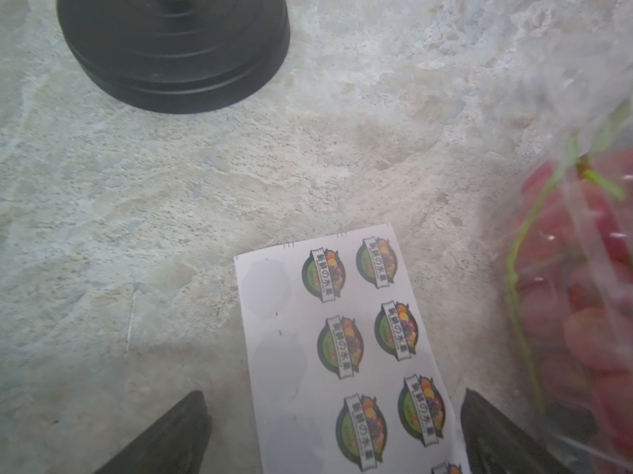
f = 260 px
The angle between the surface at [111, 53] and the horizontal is 4°.
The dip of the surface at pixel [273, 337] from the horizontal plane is 2°.
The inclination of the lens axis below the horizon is 69°.
